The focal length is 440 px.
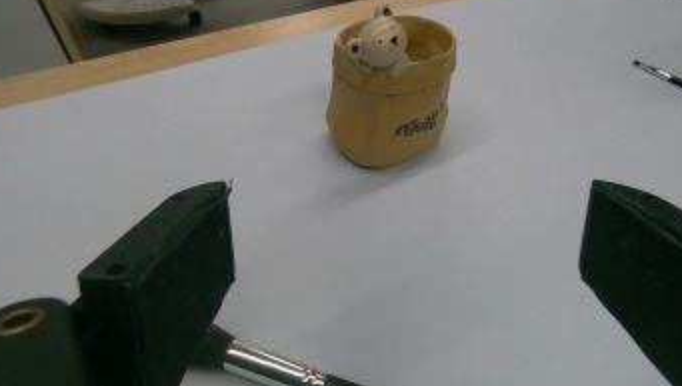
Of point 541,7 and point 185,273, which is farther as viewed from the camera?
point 541,7

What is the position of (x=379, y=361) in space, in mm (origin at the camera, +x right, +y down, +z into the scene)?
(18, 79, 206)

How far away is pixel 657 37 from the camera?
1.427 feet

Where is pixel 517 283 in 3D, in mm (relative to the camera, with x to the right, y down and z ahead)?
(96, 49, 234)

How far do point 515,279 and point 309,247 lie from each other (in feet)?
0.382

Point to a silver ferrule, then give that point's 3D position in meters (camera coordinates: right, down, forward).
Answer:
[279,375], at (-0.027, 0.081, 0.196)

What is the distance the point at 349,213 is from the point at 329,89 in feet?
0.466

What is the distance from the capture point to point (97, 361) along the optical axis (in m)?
0.065

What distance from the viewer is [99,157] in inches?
12.34

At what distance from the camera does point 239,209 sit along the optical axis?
0.904 ft

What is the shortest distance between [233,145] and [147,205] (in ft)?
0.238

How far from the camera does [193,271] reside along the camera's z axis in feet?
0.266

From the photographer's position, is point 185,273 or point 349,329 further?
point 349,329

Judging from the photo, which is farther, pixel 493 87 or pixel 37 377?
pixel 493 87

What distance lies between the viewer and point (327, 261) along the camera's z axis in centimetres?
24.7

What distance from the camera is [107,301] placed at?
6.4 cm

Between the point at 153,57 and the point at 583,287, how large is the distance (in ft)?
1.439

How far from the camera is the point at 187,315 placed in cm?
7.9
